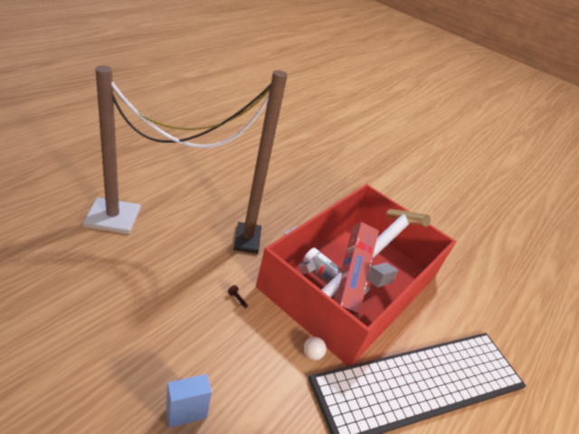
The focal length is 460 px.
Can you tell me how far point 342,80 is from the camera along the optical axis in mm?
1931

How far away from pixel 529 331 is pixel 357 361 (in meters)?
0.448

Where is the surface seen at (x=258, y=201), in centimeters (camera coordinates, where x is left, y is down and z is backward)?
(6.9, -3.5, -100.6)

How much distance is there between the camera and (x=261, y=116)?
1566 mm

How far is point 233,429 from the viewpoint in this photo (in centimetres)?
75.6

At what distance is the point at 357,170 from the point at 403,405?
2.528 feet

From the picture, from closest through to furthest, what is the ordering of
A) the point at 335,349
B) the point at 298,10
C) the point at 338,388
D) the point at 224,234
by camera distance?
the point at 338,388, the point at 335,349, the point at 224,234, the point at 298,10

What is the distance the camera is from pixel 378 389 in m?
0.847

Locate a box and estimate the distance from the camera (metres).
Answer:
(187,400), 0.695 metres

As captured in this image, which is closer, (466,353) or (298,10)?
(466,353)

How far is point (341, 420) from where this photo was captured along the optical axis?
2.582 feet

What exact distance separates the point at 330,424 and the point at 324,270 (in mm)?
312

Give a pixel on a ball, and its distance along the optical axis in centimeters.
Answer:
[315,348], 86.0 centimeters

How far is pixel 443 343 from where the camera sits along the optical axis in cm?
96.5

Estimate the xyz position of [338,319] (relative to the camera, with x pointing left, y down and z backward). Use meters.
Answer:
(-0.092, 0.191, -0.853)

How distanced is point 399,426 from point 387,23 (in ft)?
8.030

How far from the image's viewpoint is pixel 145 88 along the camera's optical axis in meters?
1.549

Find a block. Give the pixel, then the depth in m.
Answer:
[382, 274], 0.908 m

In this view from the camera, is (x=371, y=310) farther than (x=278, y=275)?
Yes

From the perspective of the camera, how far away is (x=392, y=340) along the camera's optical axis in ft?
3.149
